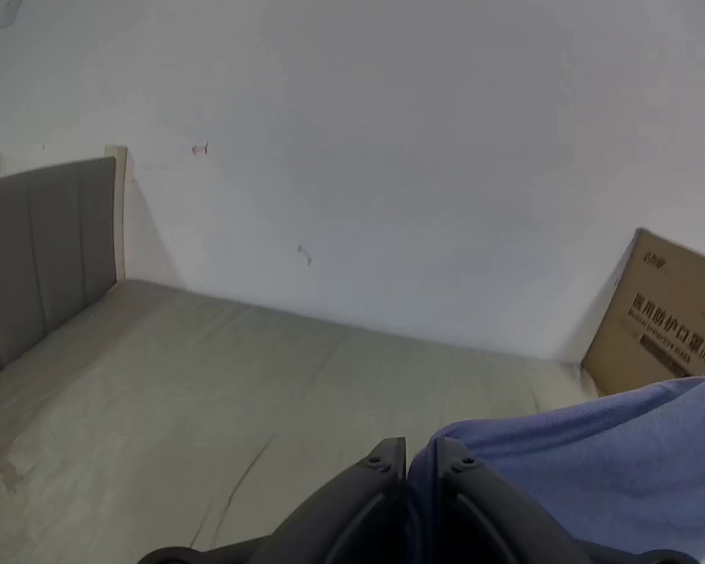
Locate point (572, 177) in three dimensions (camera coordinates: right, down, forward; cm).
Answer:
(56.3, -28.7, 72.3)

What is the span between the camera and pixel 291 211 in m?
0.837

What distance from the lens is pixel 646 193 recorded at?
69.6 cm

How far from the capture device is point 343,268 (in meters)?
0.875

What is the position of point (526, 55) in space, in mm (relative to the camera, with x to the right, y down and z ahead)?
(396, -577, 633)

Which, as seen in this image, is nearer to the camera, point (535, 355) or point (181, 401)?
point (181, 401)

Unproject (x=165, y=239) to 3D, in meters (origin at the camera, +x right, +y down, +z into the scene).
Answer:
(-0.547, -0.124, 0.891)

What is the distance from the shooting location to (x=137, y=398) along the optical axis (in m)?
0.508

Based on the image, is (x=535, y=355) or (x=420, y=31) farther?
(x=535, y=355)

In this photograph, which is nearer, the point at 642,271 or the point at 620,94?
the point at 620,94

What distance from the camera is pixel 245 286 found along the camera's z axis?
0.917 meters

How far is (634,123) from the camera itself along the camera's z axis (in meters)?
0.635

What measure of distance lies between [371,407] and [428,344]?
32.7 centimetres

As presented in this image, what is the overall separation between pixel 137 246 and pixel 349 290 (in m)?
0.664

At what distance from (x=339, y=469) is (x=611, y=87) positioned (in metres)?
1.089

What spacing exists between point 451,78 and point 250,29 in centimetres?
52.2

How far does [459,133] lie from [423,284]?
395 mm

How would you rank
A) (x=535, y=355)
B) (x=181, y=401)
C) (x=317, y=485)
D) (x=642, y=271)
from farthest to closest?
(x=535, y=355), (x=642, y=271), (x=181, y=401), (x=317, y=485)

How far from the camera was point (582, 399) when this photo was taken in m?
0.707

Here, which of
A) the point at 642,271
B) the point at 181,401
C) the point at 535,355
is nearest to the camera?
the point at 181,401

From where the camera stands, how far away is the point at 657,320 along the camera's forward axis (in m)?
0.616

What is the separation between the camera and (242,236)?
0.870 metres

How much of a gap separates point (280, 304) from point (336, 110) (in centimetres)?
52.5
